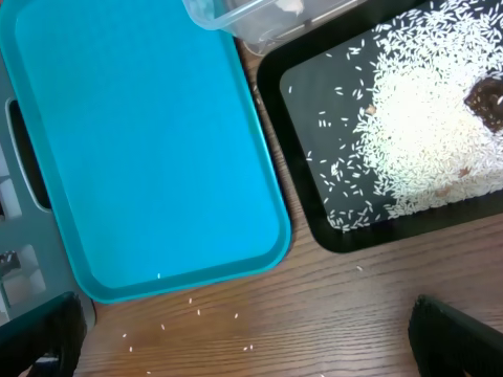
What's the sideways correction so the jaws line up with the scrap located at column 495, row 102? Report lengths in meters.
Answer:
0.185 m to the right or so.
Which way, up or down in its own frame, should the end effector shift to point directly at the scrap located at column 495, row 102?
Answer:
It's up in the gripper's frame.
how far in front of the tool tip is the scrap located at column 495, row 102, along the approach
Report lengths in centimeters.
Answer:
18.4 cm ahead.
